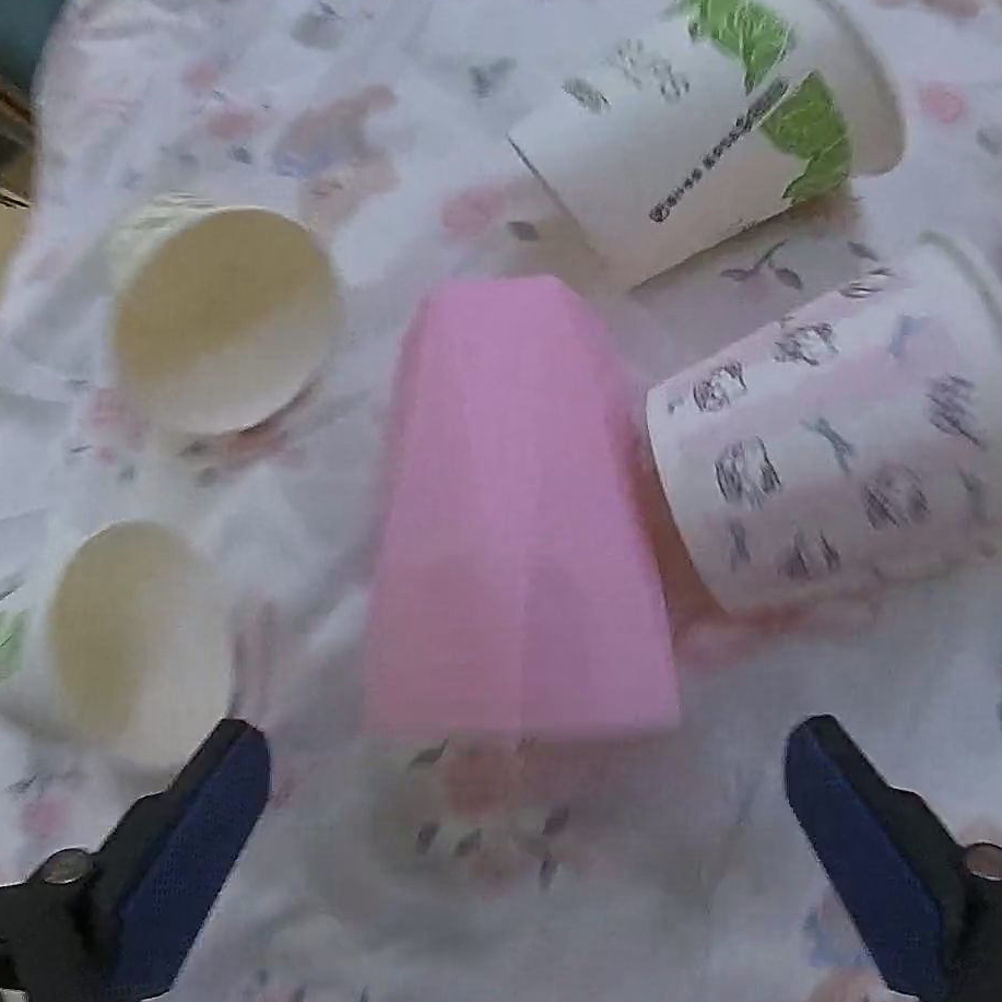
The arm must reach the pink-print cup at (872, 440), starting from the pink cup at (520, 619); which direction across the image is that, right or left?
Right
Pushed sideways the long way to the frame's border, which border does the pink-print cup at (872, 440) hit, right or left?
Left
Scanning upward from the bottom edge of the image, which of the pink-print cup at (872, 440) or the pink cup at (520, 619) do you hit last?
The pink-print cup
